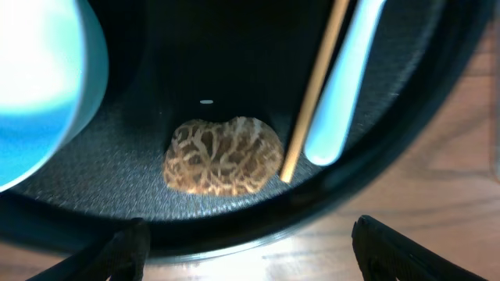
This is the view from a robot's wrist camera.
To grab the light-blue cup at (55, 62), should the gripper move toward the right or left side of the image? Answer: left
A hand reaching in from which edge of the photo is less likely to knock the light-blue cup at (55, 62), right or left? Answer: right
